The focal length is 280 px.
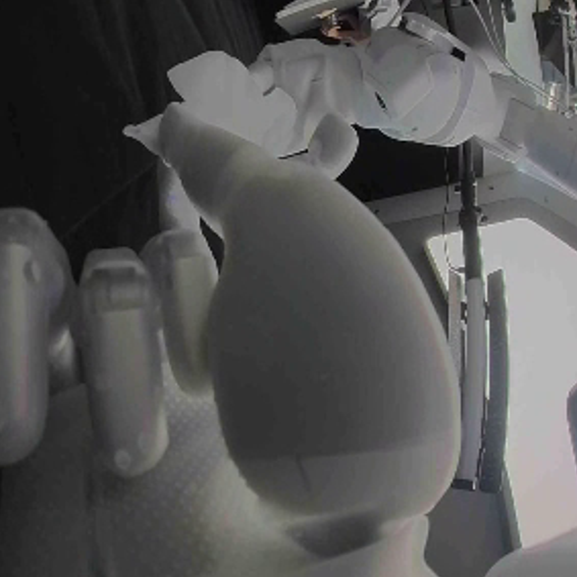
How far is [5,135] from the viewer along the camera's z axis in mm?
267

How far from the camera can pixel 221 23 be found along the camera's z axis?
1.096 metres

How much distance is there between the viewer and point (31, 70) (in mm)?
290

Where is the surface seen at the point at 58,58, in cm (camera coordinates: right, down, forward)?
(-47.0, -37.2, 34.2)

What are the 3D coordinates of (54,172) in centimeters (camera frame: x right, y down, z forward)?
(-45.4, -16.7, 38.2)

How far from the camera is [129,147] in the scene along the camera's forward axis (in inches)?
22.89

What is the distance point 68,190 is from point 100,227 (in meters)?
0.109

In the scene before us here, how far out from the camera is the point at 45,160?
14.14 inches

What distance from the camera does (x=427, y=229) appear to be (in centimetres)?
226.9

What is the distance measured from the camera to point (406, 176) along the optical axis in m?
2.581

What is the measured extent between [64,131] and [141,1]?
0.499 meters

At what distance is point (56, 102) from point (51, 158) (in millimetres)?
99

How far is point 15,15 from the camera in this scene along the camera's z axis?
22.3 cm

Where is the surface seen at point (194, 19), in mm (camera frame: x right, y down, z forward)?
(-363, -901, 865)

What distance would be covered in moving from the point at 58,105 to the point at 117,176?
0.205 meters

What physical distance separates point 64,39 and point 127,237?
1.367ft

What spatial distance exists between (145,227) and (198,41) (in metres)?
0.743

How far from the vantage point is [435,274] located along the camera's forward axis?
200.5 cm
